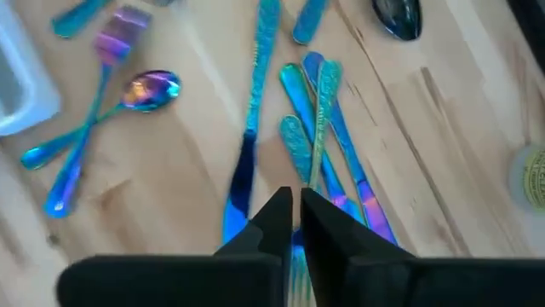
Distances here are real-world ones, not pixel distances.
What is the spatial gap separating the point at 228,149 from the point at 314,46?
11.2cm

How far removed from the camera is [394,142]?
23.4 centimetres

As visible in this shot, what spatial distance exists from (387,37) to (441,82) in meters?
0.061

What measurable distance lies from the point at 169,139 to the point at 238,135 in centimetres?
5.4

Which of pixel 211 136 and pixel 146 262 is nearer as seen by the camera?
pixel 146 262

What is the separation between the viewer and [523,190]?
241 millimetres

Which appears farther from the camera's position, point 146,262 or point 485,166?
point 485,166

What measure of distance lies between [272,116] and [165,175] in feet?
0.320

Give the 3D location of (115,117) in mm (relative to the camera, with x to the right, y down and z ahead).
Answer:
(-123, -28, 219)

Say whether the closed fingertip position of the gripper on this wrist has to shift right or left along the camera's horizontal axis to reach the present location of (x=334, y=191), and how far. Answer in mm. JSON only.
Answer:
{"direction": "right", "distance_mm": 41}

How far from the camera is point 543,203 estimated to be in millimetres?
231

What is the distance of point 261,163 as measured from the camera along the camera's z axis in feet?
0.741

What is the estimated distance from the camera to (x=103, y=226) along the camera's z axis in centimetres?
21.6

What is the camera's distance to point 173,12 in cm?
22.5

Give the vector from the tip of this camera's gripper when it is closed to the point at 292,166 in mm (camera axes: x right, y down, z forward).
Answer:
(7, -7, 118)

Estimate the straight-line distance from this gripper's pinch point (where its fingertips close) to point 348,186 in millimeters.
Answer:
130

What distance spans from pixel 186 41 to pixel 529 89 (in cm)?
30.0

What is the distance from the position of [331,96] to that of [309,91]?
1.9 centimetres

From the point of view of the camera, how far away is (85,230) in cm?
21.5

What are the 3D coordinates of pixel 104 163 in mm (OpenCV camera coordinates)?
(-132, 9, 218)

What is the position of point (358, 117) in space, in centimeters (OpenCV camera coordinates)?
(7.4, -2.9, 23.2)

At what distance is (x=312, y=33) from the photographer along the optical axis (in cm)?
22.9

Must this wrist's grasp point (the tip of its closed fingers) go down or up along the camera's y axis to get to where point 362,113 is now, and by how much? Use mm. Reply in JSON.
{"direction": "up", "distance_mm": 51}

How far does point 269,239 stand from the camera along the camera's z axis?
66 mm

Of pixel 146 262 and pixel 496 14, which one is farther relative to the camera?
pixel 496 14
